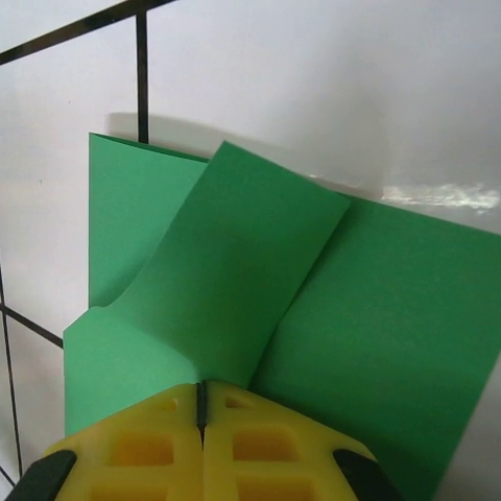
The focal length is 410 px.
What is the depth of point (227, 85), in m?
0.081
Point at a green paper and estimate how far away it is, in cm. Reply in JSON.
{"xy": [195, 318], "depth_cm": 9.3}
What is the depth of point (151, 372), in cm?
11.1
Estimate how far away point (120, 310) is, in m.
0.115
